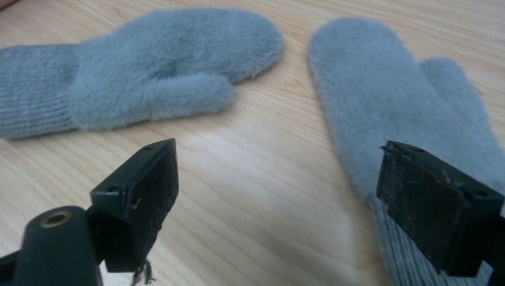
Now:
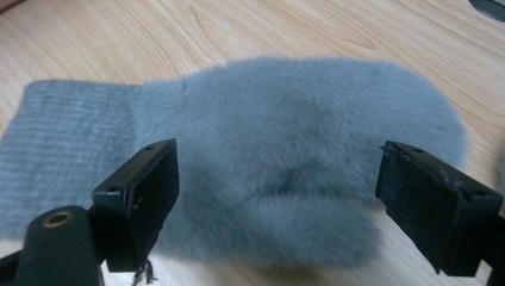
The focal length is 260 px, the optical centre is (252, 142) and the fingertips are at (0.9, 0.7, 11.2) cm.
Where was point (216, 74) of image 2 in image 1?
[126, 26]
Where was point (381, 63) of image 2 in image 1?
[228, 8]
